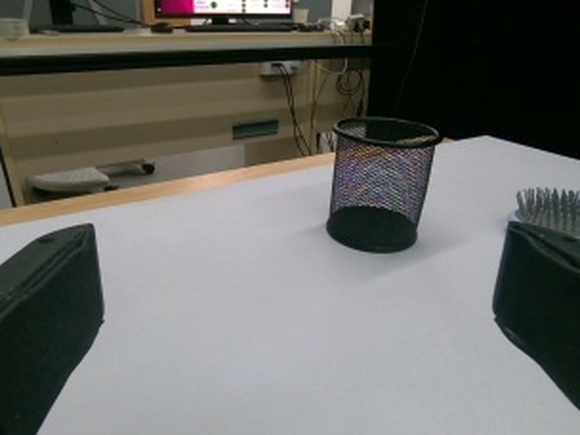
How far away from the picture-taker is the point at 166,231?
380 millimetres

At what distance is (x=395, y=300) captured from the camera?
1.006 feet

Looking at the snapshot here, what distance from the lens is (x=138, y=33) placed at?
135.7cm

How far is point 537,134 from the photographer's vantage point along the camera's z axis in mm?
1426

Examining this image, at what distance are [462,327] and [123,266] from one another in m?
0.25

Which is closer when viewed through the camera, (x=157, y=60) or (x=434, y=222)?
(x=434, y=222)

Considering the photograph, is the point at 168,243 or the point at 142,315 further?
the point at 168,243

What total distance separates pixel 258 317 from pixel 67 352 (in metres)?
0.21

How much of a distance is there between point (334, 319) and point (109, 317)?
152 millimetres

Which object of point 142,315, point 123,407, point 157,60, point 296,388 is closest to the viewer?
point 123,407

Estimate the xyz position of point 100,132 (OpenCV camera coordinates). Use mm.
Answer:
(-648, -290, 1353)

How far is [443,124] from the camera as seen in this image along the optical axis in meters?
1.69

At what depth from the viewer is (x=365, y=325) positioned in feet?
0.92

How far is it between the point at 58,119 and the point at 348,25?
123.6cm

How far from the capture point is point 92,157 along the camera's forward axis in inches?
54.24

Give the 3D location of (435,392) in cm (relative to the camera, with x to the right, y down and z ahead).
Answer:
(7.9, 9.5, 23.4)

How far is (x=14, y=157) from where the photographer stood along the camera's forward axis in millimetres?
1238

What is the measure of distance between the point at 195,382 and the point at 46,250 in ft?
0.57

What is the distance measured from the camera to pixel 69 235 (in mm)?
80

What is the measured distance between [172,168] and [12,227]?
194.4 centimetres

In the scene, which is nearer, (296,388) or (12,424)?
(12,424)

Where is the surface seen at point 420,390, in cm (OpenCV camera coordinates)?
(7.1, 9.4, 23.4)

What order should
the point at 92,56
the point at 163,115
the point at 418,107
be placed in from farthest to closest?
the point at 418,107, the point at 163,115, the point at 92,56
